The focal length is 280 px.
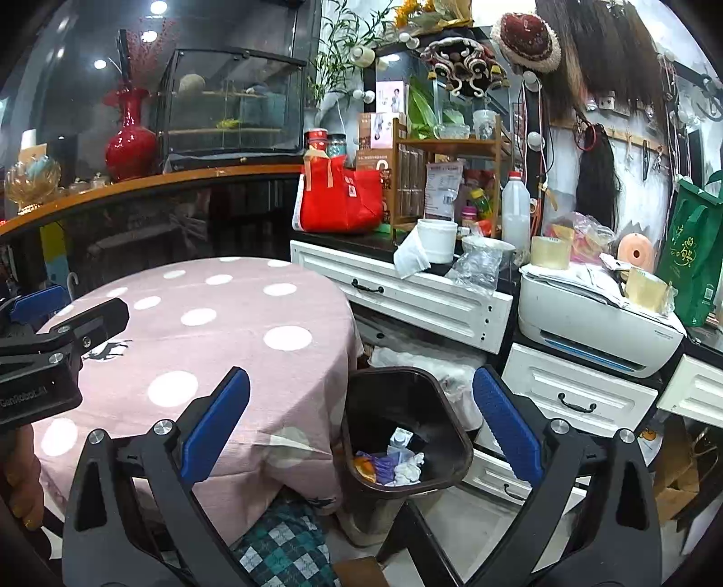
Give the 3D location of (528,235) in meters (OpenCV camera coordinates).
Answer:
(0.441, -0.152, 0.637)

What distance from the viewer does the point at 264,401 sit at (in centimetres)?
26.8

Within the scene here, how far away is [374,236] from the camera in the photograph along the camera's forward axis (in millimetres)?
909

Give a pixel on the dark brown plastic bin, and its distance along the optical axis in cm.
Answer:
(402,434), 61.3 cm

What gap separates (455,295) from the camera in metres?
0.62

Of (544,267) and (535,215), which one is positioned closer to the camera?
(544,267)

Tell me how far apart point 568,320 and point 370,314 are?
2.349 ft

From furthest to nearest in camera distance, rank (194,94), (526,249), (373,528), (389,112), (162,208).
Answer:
(162,208) → (389,112) → (194,94) → (526,249) → (373,528)

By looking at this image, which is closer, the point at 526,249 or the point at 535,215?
the point at 526,249

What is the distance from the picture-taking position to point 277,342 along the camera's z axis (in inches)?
14.93

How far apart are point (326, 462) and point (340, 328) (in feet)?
0.65

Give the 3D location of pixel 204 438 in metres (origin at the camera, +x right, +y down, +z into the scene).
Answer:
(-0.049, 0.045, 0.067)

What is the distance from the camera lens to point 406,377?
0.59 m

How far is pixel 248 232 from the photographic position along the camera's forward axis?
1501mm

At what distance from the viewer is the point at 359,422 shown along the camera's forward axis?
0.62m

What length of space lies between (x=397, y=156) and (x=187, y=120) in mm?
736

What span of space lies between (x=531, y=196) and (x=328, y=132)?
0.83 meters

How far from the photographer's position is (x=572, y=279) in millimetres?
427
